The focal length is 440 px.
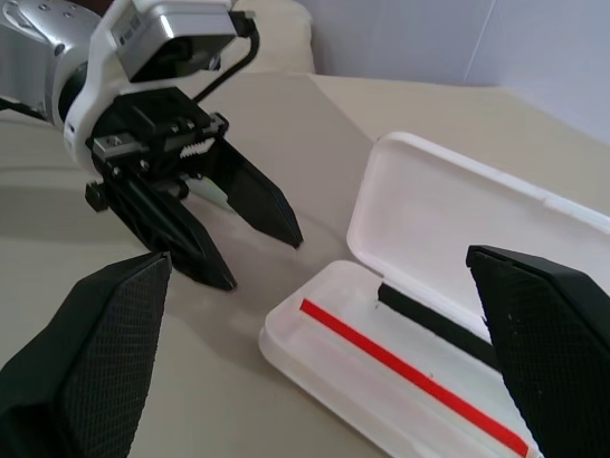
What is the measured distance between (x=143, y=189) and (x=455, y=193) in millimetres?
163

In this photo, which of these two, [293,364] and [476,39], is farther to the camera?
[476,39]

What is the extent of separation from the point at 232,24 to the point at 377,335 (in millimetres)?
178

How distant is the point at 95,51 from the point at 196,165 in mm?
77

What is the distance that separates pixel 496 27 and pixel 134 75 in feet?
2.494

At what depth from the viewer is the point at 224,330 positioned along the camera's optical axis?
0.802 feet

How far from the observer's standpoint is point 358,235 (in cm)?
28.6

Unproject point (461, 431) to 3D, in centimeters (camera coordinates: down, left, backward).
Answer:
(9.9, -7.7, -21.6)

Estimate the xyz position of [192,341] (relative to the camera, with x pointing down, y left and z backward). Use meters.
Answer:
(0.060, 0.060, -0.234)

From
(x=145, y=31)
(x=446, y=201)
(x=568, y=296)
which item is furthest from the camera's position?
(x=446, y=201)

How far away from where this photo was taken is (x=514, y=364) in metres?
0.084

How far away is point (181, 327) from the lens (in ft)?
0.791

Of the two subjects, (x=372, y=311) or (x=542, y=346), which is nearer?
(x=542, y=346)

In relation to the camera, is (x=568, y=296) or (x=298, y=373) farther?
(x=298, y=373)

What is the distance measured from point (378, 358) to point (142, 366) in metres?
0.180

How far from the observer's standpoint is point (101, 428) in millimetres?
63

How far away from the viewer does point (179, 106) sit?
21.8 cm

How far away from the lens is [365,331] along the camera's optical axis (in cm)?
25.5

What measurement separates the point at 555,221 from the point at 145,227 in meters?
0.197

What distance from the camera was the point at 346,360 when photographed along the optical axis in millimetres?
234

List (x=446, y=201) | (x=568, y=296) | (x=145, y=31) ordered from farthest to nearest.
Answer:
1. (x=446, y=201)
2. (x=145, y=31)
3. (x=568, y=296)

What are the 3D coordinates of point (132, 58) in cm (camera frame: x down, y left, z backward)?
(-7.1, 7.1, -17.9)

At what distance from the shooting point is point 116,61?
18.7 cm
